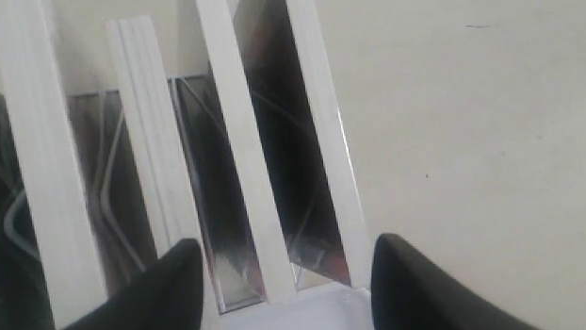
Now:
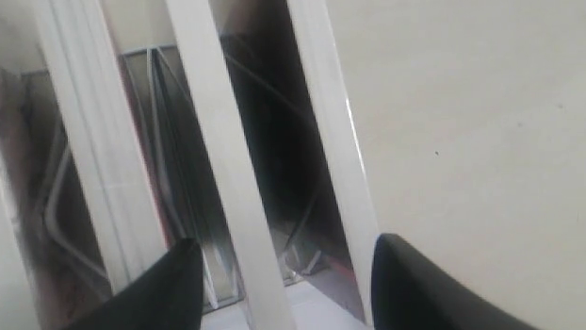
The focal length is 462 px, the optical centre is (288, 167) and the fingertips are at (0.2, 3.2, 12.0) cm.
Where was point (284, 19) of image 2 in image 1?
[292, 52]
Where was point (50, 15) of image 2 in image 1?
[120, 44]
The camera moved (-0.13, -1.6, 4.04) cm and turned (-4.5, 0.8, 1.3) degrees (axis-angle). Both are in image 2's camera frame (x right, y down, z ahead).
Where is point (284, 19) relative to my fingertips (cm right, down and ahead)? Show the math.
Same point in image 1: (292, 52)
Lens distortion: small
With the camera's turn undone = (292, 52) rotated by (4.5, -0.8, -1.3) degrees = (282, 13)
Parallax in y = 13 − 19 = -6 px, too small to triangulate
Depth by eye ≈ 14.4 cm
Right of the camera = (x − centre x) × depth / focal length = (284 − 288) × 14.4 / 462 = -0.1 cm
Down from the camera = (y − centre y) × depth / focal length = (19 − 167) × 14.4 / 462 = -4.6 cm
Offset = (right, down, depth) − fingertips = (-0.1, -4.6, 14.4) − (0.2, 3.2, 12.0) = (-0.3, -7.8, 2.4) cm
If I closed now, would that point be between the fingertips? no
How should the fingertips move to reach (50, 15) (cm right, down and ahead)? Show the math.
Same point in image 1: (120, 44)
Lens distortion: small
With the camera's turn undone = (120, 44) rotated by (4.5, -0.8, -1.3) degrees = (105, 8)
Parallax in x = 105 − 50 = 55 px
Pixels from centre = 105 − 288 = -183 px
Depth = (focal length × move right − pixels from centre × move ahead) / parallax = (462 × (-0.13) − (-183) × 4.04) / 55 = (-60.06 − (-739.32)) / 55 = 679.26 / 55 = 12.4 cm
Right of the camera = (x − centre x) × depth / focal length = (50 − 288) × 12.4 / 462 = -6.4 cm
Down from the camera = (y − centre y) × depth / focal length = (15 − 167) × 12.4 / 462 = -4.1 cm
Offset = (right, down, depth) − fingertips = (-6.4, -4.1, 12.4) − (0.2, 3.2, 12.0) = (-6.6, -7.3, 0.4) cm
If I closed now, would that point be between the fingertips? no
